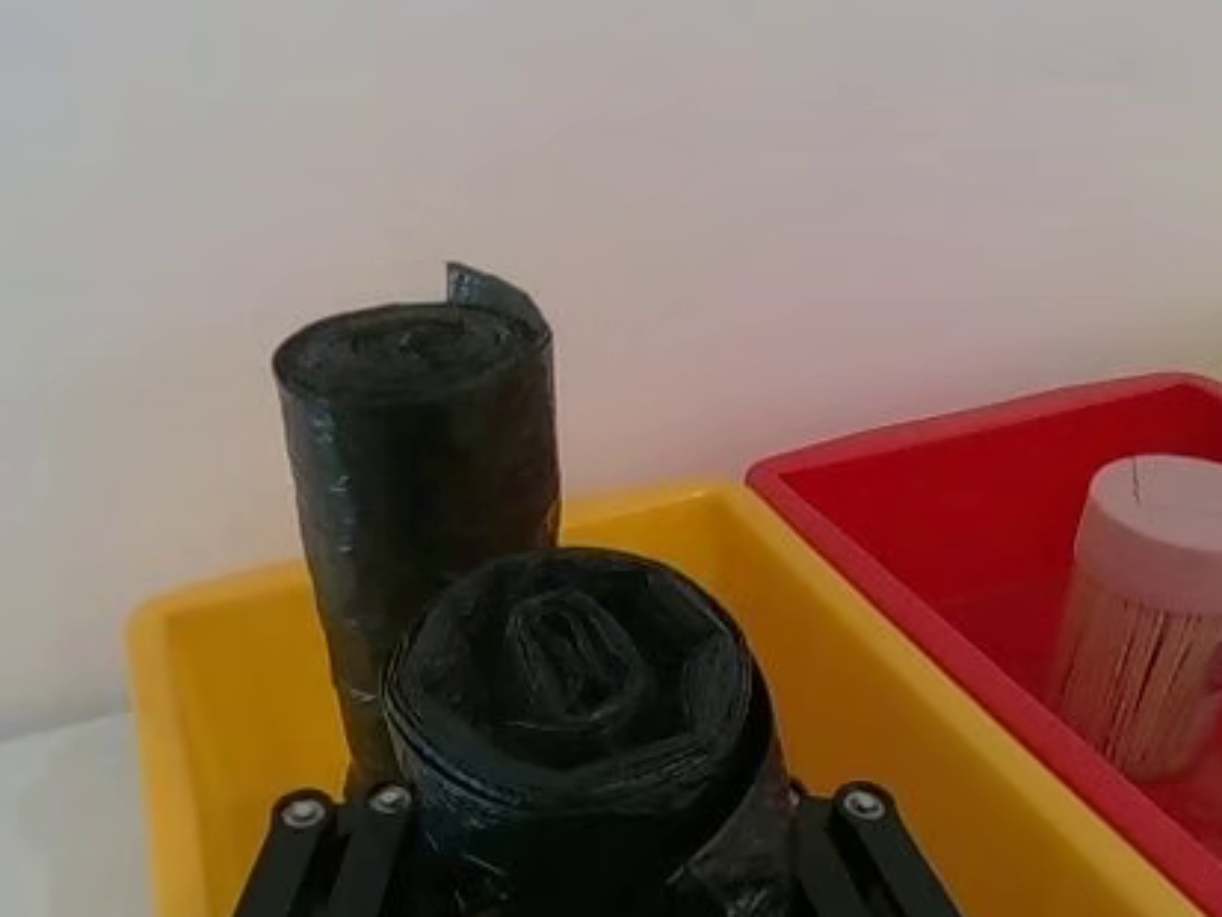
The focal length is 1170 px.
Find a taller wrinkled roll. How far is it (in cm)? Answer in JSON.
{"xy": [418, 403], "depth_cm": 18.5}
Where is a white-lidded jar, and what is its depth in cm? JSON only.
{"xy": [1187, 536], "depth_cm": 29.7}
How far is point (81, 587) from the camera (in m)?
0.373
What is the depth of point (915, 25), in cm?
37.5
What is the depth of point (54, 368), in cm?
33.8
